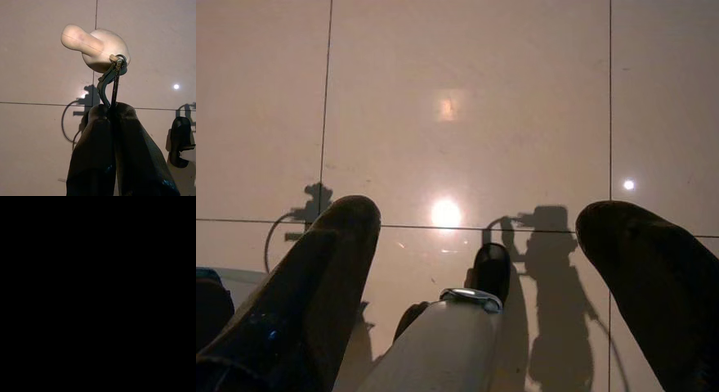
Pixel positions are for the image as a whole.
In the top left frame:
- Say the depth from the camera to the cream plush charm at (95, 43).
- The range from the camera to the cream plush charm at (95, 43) is 109 mm.
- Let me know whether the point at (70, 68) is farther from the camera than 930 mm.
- no
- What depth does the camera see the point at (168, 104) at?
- Along the camera's viewing axis, the point at (168, 104) is 639 mm out.
